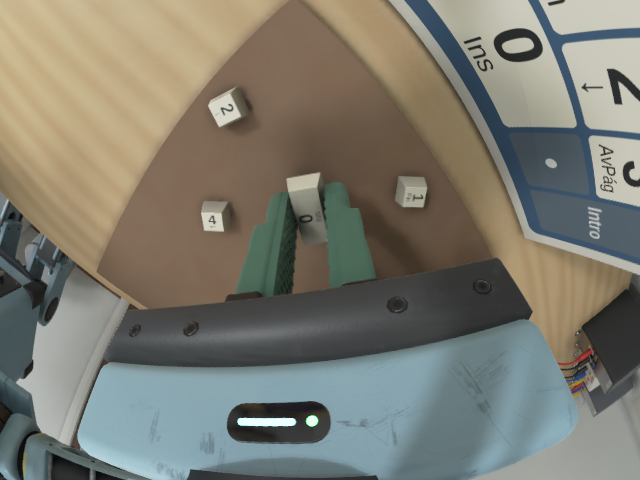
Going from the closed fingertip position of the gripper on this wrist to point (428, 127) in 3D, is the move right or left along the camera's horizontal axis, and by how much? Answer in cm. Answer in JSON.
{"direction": "right", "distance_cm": 7.3}

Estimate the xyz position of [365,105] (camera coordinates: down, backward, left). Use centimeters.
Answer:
(-7.5, -14.5, -2.5)

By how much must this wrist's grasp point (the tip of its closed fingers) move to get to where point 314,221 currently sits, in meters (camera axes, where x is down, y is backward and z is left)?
(0.010, 0.008, -0.002)

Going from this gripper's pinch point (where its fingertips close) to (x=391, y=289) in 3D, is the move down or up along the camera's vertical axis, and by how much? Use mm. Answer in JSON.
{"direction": "down", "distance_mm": 31}

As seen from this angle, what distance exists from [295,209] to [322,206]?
13 mm

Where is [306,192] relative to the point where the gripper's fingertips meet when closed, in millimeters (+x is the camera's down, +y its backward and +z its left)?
(-3, 18, 1)

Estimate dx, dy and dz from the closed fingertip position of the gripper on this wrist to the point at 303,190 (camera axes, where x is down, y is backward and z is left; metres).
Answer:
(-0.004, 0.019, 0.003)

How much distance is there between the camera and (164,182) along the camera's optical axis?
168 mm

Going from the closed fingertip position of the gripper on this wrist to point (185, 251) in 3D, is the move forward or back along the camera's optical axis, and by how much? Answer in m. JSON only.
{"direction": "forward", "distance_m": 0.051}

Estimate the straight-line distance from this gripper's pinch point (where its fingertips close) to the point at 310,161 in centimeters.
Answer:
3.0

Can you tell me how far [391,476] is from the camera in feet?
0.104

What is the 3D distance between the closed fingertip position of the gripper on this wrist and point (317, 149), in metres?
0.034

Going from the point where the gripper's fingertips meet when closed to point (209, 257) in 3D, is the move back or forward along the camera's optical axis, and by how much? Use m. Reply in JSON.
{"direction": "forward", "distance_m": 0.055}

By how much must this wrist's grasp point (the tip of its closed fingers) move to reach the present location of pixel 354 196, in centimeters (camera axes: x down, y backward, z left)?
(-0.8, -2.8, -2.7)

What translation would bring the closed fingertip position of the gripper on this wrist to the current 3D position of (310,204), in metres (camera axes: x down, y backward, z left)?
(0.002, 0.014, 0.000)

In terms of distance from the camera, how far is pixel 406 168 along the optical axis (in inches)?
6.60

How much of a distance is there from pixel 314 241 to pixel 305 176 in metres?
0.035

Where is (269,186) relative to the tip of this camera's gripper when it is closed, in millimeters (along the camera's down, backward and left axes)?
(-14, -22, 26)

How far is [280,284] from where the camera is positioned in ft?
0.324

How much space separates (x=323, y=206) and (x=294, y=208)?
1.5 cm
